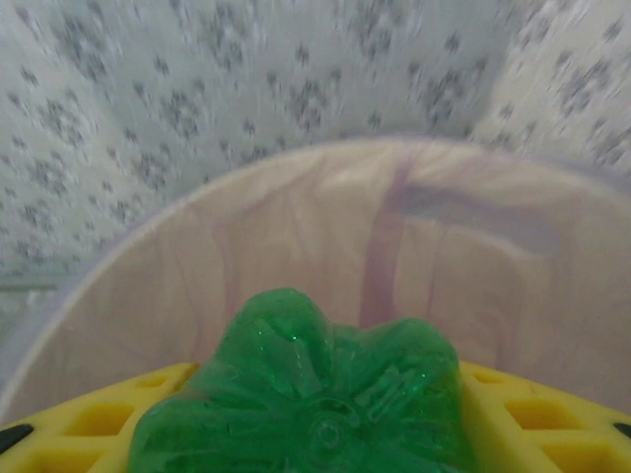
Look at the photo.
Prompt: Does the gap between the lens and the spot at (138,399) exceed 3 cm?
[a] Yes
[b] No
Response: a

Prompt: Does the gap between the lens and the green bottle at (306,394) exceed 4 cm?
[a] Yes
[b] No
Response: a

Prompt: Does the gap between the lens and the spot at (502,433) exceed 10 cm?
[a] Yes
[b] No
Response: b

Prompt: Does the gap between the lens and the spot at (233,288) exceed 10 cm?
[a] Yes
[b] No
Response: a

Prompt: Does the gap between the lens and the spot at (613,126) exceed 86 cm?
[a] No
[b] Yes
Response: a

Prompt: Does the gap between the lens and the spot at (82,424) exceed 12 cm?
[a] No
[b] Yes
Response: a

